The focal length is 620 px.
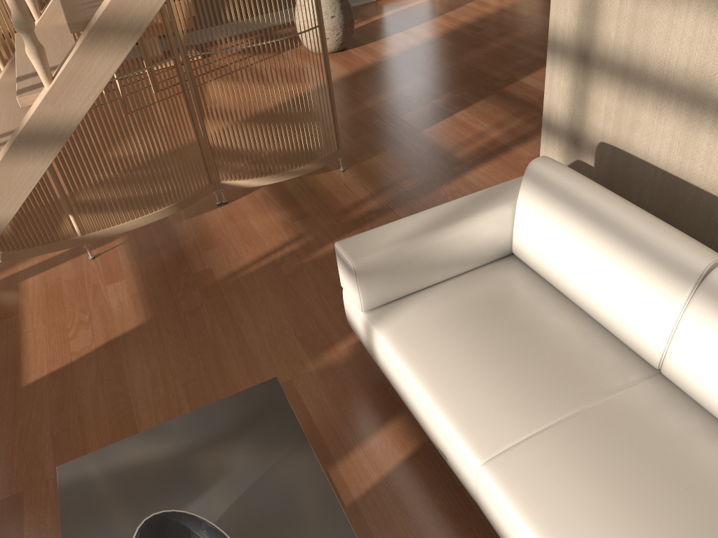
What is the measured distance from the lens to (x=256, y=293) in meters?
2.90

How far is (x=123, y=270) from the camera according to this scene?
3.17 m

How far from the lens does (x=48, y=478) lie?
86.2 inches

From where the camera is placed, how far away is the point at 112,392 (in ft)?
8.16

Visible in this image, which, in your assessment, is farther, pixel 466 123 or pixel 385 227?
pixel 466 123

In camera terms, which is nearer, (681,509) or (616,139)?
(681,509)

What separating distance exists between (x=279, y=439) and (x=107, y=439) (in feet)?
2.77

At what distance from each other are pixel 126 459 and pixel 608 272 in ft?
5.02

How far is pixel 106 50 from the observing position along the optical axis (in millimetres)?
1811

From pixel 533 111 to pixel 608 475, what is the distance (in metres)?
3.08

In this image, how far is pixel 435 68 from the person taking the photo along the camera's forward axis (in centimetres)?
496

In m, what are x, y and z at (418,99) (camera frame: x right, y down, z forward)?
(0.43, -1.22, 4.49)

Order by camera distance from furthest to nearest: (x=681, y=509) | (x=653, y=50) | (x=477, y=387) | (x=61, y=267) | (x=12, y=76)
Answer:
(x=61, y=267) > (x=12, y=76) > (x=653, y=50) > (x=477, y=387) > (x=681, y=509)

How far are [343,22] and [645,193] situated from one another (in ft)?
12.3

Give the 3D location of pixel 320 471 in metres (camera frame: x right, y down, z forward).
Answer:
(-0.11, 0.56, 1.73)

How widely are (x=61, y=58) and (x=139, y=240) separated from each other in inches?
54.9

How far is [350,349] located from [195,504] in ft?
3.22

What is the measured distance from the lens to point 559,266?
203 cm

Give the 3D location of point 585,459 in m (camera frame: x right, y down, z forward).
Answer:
(0.57, 0.48, 1.56)

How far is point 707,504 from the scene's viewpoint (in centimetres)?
143

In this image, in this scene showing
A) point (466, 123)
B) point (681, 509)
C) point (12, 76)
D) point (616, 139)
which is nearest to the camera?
point (681, 509)

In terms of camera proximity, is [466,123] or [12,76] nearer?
[12,76]

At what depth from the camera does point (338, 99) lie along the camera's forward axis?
4.67 meters
